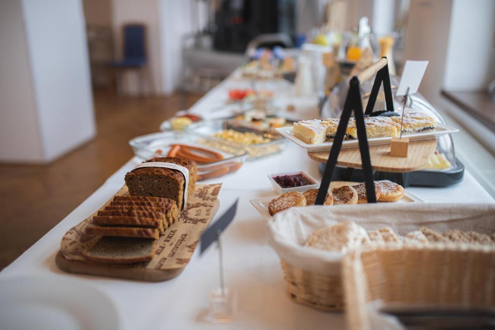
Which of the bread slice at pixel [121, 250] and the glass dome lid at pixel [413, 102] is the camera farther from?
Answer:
The glass dome lid
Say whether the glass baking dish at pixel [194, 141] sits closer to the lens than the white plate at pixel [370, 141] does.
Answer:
No
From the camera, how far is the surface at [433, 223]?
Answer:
Roughly 99.7 centimeters
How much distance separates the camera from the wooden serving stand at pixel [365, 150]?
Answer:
Roughly 98.5 centimeters
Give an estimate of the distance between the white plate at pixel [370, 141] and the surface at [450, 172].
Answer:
Roughly 28.0 centimeters
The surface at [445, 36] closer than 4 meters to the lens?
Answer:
Yes
